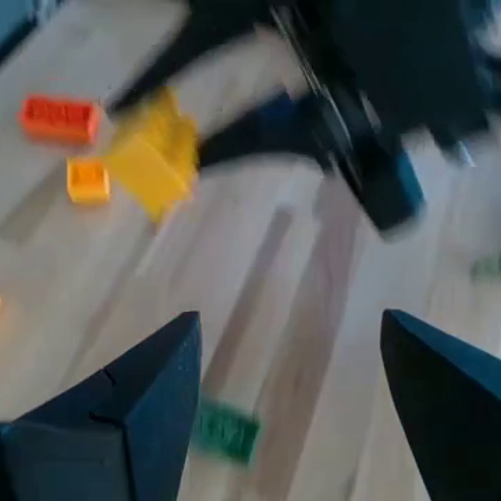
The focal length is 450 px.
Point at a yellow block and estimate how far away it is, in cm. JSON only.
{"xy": [150, 160], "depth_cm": 18.9}
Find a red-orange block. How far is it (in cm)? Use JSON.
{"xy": [57, 118], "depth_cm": 41.5}
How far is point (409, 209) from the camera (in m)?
0.209
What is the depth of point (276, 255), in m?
0.401
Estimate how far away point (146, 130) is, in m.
0.191
